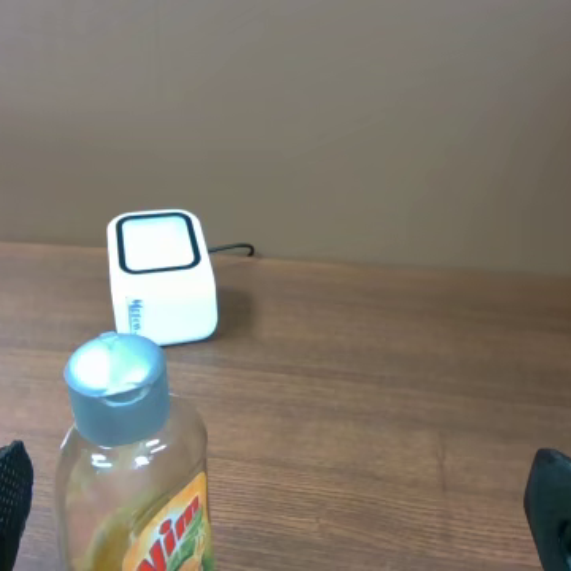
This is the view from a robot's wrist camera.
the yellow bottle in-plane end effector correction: 47 mm to the left; 52 mm down
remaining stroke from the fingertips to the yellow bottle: 50 mm
